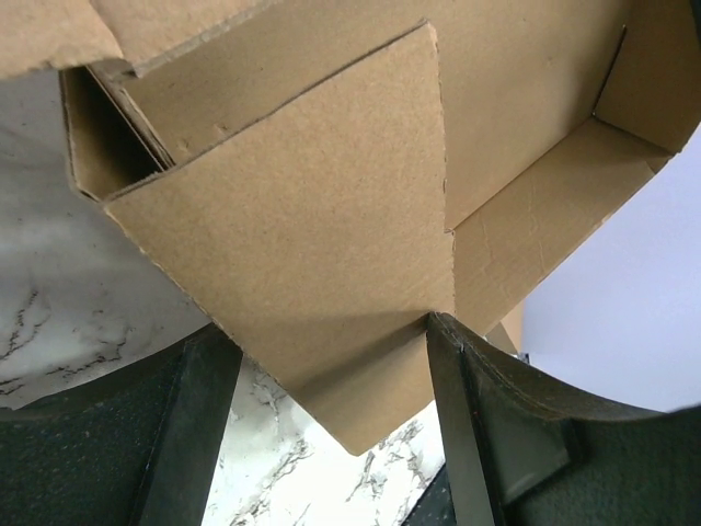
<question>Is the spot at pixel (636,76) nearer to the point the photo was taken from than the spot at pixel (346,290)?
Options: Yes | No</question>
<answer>No</answer>
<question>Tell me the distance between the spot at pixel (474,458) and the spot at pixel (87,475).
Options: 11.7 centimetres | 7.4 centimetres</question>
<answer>7.4 centimetres</answer>
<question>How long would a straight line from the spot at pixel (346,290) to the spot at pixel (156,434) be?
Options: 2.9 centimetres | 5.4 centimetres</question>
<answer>5.4 centimetres</answer>
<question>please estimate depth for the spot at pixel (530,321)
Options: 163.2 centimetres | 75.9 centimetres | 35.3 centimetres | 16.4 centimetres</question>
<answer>75.9 centimetres</answer>
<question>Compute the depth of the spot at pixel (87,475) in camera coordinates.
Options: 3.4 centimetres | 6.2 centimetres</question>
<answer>6.2 centimetres</answer>
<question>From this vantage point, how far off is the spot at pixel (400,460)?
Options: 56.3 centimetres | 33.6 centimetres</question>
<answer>33.6 centimetres</answer>
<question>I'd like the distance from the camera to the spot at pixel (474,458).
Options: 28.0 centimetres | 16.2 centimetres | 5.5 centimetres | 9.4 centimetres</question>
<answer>9.4 centimetres</answer>
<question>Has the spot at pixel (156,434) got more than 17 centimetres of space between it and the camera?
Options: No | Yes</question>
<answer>No</answer>
